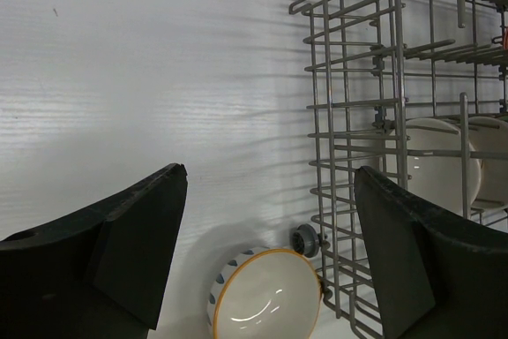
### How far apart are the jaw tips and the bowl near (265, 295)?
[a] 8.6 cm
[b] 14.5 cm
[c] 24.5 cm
[c]

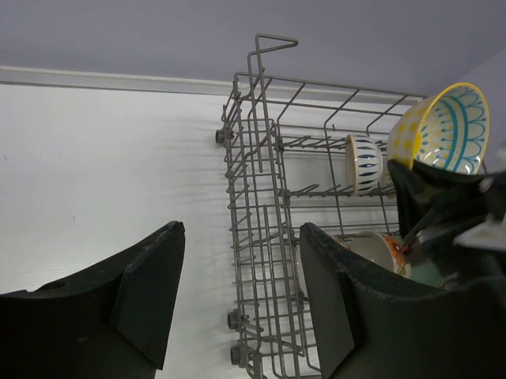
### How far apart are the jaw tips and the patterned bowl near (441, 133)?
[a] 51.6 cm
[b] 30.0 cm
[b]

